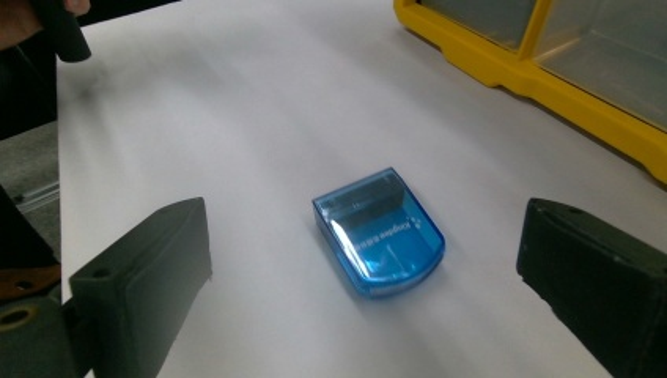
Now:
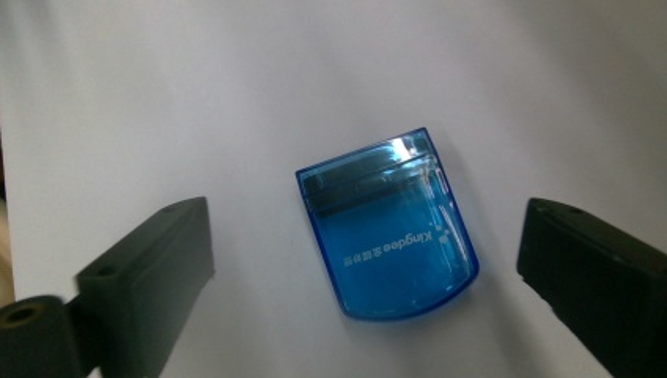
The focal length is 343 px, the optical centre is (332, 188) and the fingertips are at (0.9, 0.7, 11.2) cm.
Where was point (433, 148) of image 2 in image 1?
[400, 178]
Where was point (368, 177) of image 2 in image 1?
[361, 196]
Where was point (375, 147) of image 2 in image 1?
[364, 180]
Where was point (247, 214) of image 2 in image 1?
[270, 243]
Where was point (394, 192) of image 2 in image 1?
[379, 203]
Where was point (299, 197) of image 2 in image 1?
[313, 221]
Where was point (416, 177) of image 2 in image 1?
[393, 195]
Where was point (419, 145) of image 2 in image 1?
[390, 177]
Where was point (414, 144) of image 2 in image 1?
[387, 177]
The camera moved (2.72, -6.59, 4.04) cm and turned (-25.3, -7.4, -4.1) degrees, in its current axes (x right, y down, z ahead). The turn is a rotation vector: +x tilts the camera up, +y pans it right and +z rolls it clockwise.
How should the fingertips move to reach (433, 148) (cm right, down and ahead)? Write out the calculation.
Match in image 1: (400, 178)
Lens distortion: small
Corrected for the turn = (400, 178) rotated by (25.3, 7.4, 4.1) degrees = (466, 18)
Shift in y = 18 − 148 = -130 px
Pixels from centre = 18 − 188 = -170 px
Depth = (focal length × move down − pixels from centre × move ahead) / shift = (343 × (-6.59) − (-170) × 4.04) / (-130) = (-2260.37 − (-686.8)) / (-130) = -1573.57 / (-130) = 12.1 cm
Right of the camera = (x − centre x) × depth / focal length = (433 − 332) × 12.1 / 343 = 3.6 cm
Down from the camera = (y − centre y) × depth / focal length = (148 − 188) × 12.1 / 343 = -1.4 cm
From the fingertips = (right, down, depth) − fingertips = (3.6, -1.4, 12.1) − (0.9, 0.7, 11.2) = (2.7, -2.1, 0.9) cm
Between the fingers? maybe
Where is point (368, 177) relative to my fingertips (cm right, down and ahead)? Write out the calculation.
Match in image 1: (361, 196)
Lens distortion: small
Corrected for the turn = (361, 196) rotated by (25.3, 7.4, 4.1) degrees = (417, 38)
Shift in y = 38 − 177 = -139 px
Pixels from centre = 38 − 188 = -150 px
Depth = (focal length × move down − pixels from centre × move ahead) / shift = (343 × (-6.59) − (-150) × 4.04) / (-139) = (-2260.37 − (-606)) / (-139) = -1654.37 / (-139) = 11.9 cm
Right of the camera = (x − centre x) × depth / focal length = (368 − 332) × 11.9 / 343 = 1.2 cm
Down from the camera = (y − centre y) × depth / focal length = (177 − 188) × 11.9 / 343 = -0.4 cm
From the fingertips = (right, down, depth) − fingertips = (1.2, -0.4, 11.9) − (0.9, 0.7, 11.2) = (0.3, -1.1, 0.7) cm
Between the fingers? maybe
